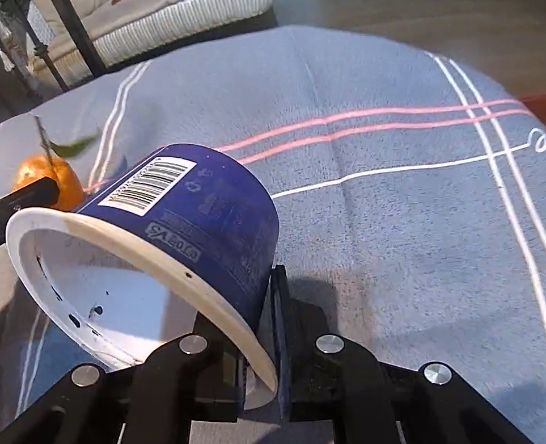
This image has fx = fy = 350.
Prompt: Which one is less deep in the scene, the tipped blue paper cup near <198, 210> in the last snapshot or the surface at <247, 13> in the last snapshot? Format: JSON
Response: {"answer": "tipped blue paper cup near <198, 210> in the last snapshot"}

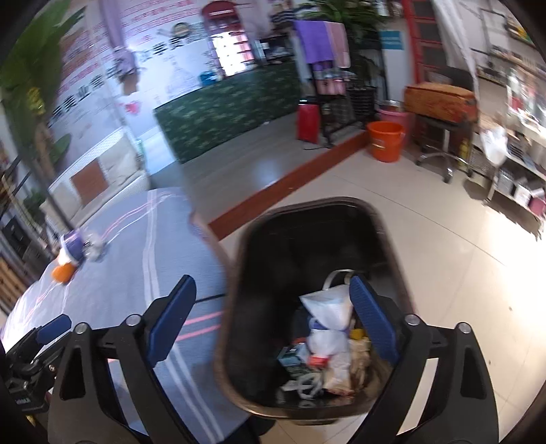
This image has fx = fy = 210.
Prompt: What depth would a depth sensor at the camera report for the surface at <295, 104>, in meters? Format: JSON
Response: {"answer_m": 2.518}

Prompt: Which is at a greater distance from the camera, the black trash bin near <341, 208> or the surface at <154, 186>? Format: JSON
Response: {"answer": "surface at <154, 186>"}

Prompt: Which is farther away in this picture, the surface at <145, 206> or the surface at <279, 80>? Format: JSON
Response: {"answer": "surface at <279, 80>"}

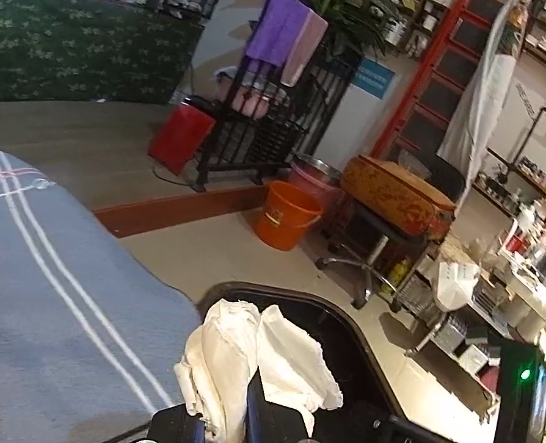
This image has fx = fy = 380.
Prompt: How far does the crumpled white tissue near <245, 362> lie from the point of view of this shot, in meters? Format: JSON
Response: {"answer_m": 0.101}

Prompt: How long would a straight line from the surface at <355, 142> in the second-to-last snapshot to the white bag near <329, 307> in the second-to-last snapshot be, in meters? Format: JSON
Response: {"answer_m": 1.516}

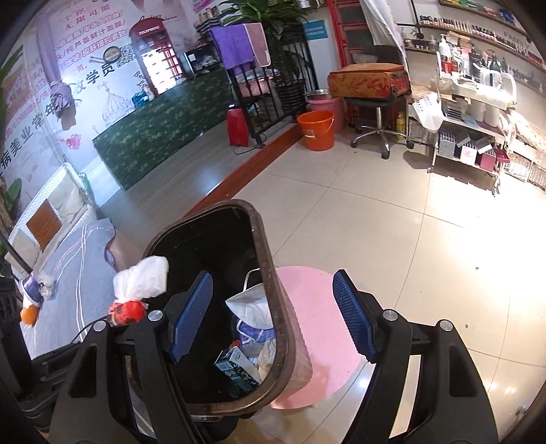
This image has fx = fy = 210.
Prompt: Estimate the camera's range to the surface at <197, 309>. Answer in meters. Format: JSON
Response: {"answer_m": 0.091}

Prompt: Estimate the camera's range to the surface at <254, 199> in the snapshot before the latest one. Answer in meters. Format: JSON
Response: {"answer_m": 2.076}

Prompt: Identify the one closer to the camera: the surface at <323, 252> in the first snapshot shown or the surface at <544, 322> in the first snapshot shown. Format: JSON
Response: {"answer": "surface at <544, 322> in the first snapshot shown"}

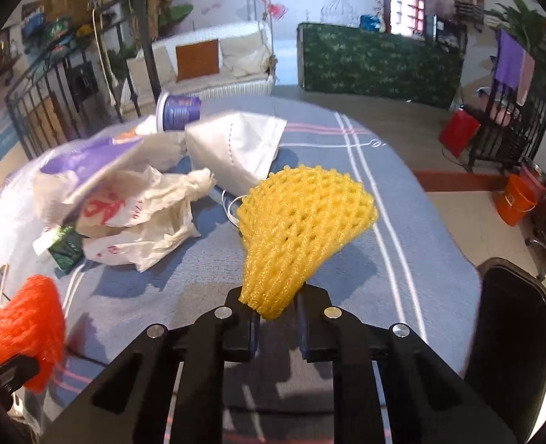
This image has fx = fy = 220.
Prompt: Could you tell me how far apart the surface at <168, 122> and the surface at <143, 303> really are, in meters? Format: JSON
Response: {"answer_m": 0.239}

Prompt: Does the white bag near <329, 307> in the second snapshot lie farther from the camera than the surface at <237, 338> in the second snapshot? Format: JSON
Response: {"answer": true}

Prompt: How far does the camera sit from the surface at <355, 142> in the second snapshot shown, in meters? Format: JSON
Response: {"answer_m": 1.554}

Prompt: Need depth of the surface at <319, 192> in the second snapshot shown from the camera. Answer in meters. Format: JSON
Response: {"answer_m": 1.341}

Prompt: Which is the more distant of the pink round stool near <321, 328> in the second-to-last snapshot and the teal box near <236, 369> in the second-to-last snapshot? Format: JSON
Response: {"answer": "pink round stool"}

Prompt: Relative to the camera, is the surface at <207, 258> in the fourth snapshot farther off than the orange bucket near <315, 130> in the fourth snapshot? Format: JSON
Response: {"answer": false}

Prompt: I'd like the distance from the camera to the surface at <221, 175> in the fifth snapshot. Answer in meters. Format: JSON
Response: {"answer_m": 0.204}

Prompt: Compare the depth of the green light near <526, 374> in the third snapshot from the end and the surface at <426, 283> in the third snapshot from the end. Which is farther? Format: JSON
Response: {"answer": "surface at <426, 283> in the third snapshot from the end"}

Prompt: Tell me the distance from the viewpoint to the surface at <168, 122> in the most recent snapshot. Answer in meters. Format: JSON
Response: {"answer_m": 0.266}

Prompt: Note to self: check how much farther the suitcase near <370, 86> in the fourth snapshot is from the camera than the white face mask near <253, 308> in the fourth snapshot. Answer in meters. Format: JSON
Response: {"answer_m": 0.550}

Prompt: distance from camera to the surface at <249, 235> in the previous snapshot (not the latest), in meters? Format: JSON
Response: {"answer_m": 0.344}

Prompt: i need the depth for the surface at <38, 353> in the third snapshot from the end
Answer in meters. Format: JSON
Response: {"answer_m": 0.180}

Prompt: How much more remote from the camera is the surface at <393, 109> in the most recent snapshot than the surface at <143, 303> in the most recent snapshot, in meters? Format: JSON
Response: {"answer_m": 1.477}

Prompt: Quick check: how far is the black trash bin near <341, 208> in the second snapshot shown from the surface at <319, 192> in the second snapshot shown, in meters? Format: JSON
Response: {"answer_m": 1.057}

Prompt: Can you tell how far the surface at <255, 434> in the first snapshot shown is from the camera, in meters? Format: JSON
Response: {"answer_m": 0.136}

